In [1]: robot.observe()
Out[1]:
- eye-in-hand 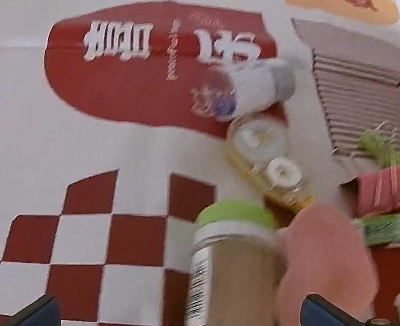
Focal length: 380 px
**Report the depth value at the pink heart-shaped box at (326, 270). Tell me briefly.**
I'd say 188 mm.

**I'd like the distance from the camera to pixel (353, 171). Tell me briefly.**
It's about 281 mm away.

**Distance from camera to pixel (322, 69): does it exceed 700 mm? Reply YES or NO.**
NO

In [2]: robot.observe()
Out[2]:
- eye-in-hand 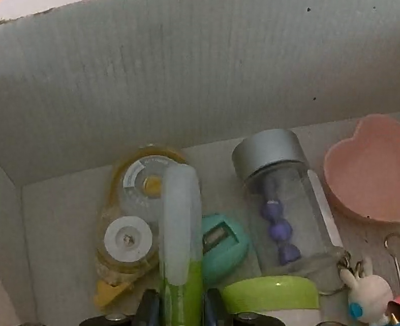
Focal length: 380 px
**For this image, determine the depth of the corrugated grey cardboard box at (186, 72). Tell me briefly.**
It's roughly 173 mm from the lens.

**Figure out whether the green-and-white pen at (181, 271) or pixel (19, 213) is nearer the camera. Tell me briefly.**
The green-and-white pen at (181, 271), I think.

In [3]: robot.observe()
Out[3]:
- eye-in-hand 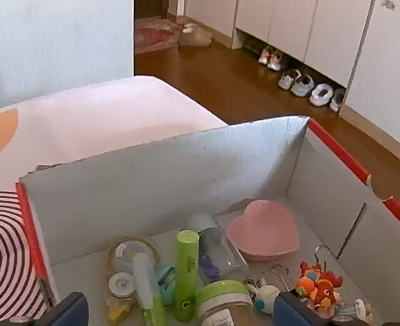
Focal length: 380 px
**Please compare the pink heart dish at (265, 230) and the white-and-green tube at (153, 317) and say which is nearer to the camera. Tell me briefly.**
That would be the white-and-green tube.

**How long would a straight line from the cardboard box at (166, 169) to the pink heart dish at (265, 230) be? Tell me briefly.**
Around 114 mm, point to point.

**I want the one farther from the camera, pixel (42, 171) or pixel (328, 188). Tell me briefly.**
Pixel (328, 188) is deeper.

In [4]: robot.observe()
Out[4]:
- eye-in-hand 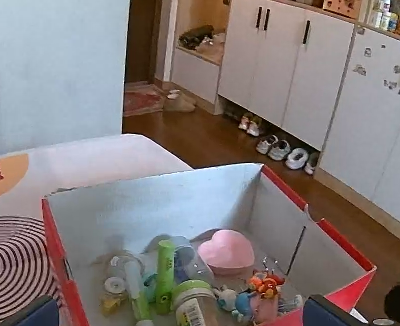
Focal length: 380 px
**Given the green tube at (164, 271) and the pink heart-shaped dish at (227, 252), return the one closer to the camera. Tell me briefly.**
The green tube.

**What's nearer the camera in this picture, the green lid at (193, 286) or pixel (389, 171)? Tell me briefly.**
The green lid at (193, 286) is closer to the camera.

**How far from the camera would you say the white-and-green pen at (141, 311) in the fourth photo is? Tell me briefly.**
Maybe 354 mm.

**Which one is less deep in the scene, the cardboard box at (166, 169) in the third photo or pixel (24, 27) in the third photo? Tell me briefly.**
The cardboard box at (166, 169) in the third photo, I think.

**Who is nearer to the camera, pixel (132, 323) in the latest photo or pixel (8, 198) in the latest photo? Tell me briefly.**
That's pixel (132, 323) in the latest photo.

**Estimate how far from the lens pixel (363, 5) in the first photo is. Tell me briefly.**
510 mm or so.

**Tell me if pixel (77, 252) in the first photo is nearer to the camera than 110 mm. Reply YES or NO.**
NO

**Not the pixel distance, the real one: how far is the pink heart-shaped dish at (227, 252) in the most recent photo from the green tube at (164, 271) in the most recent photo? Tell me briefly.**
About 112 mm.

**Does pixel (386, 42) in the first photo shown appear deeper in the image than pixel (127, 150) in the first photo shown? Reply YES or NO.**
YES

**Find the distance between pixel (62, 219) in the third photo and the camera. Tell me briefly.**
It's about 304 mm away.

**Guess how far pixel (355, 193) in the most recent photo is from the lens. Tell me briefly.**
About 2056 mm from the camera.

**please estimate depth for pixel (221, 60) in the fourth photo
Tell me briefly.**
I'd estimate 2791 mm.

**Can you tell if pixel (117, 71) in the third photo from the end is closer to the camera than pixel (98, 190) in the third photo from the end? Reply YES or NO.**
YES

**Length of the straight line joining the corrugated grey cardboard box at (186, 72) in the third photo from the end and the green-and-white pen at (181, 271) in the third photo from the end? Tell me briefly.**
roughly 89 mm

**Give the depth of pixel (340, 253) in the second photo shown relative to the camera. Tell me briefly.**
Its depth is about 167 mm.

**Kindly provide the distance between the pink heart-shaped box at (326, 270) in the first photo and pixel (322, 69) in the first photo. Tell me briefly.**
Around 232 mm.

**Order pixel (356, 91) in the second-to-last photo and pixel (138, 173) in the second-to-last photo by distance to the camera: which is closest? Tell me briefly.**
I'd say pixel (138, 173) in the second-to-last photo.

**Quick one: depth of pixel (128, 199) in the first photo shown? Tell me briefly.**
Somewhere near 230 mm.

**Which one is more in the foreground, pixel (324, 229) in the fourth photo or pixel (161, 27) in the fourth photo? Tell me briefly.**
I'd say pixel (324, 229) in the fourth photo.

